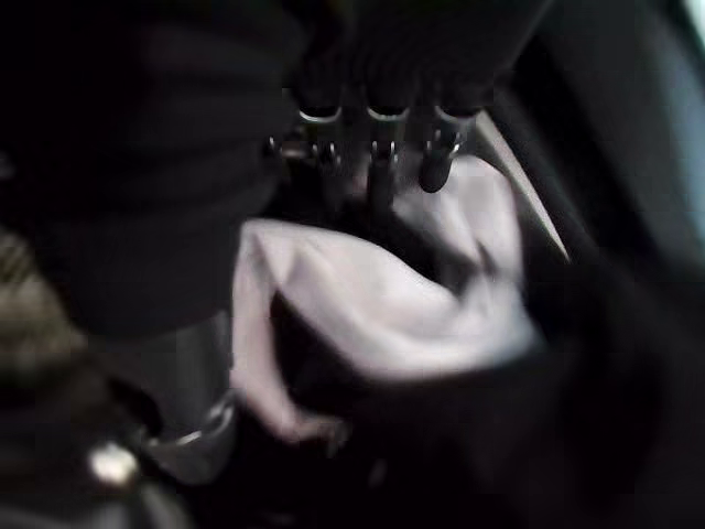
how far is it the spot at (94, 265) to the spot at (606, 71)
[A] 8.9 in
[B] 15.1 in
A
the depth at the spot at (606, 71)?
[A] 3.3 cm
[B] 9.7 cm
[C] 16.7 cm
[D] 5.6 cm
C
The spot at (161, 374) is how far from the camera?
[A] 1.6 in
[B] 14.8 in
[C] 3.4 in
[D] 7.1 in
C
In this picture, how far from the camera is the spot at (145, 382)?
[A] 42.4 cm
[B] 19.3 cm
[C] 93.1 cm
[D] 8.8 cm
D
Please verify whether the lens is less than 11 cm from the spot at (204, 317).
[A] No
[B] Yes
B
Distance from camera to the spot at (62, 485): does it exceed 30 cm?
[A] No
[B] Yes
A
